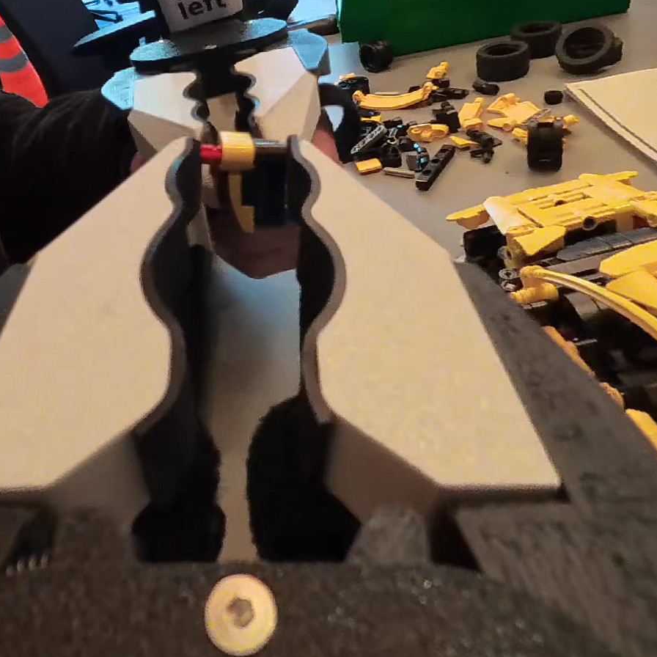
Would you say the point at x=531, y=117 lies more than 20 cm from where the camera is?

Yes.

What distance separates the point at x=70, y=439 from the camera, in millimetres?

69 mm.

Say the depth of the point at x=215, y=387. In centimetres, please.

29.3 cm.

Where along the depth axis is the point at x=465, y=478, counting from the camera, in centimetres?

7.1 cm.

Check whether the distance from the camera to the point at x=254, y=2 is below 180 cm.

Yes.

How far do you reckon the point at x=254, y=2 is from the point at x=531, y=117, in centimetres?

55.9 cm.

